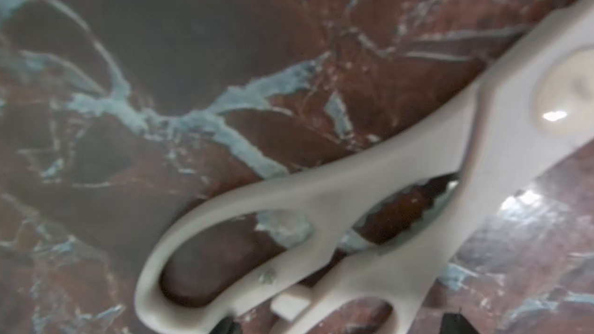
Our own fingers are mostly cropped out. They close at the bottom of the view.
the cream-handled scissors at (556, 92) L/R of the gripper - right
